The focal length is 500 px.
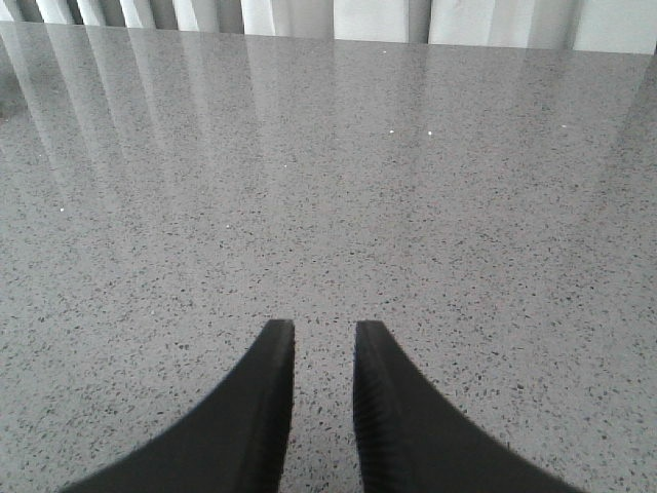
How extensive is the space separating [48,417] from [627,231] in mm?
393

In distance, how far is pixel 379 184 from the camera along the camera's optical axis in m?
0.424

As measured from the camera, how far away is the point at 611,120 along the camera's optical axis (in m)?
0.488

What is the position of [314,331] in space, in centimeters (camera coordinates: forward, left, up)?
(31.1, 1.1, -5.9)

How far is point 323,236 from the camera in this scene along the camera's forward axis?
1.234 ft

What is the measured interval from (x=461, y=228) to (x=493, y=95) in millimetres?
226

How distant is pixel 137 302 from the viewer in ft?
1.093

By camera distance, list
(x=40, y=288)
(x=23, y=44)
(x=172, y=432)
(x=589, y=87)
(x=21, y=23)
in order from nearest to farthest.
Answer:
(x=172, y=432)
(x=40, y=288)
(x=589, y=87)
(x=23, y=44)
(x=21, y=23)

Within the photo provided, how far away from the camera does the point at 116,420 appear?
0.888 ft

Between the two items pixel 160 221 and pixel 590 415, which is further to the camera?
pixel 160 221

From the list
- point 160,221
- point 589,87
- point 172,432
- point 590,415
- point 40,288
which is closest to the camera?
point 172,432

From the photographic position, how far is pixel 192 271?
35.3 cm

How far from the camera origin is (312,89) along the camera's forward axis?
56.0 centimetres

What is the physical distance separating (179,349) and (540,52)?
1.786ft

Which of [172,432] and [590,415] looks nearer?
[172,432]

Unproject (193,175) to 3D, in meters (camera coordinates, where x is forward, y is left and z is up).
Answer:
(0.442, 0.122, 0.053)

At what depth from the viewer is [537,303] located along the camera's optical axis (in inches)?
12.68

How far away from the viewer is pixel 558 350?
0.295m

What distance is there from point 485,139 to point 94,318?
359 millimetres

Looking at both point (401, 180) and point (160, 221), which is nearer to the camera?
point (160, 221)

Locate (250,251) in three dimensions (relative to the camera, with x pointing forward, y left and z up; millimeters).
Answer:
(367, 60, -11)

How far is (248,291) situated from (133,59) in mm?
446

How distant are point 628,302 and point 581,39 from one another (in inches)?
16.37
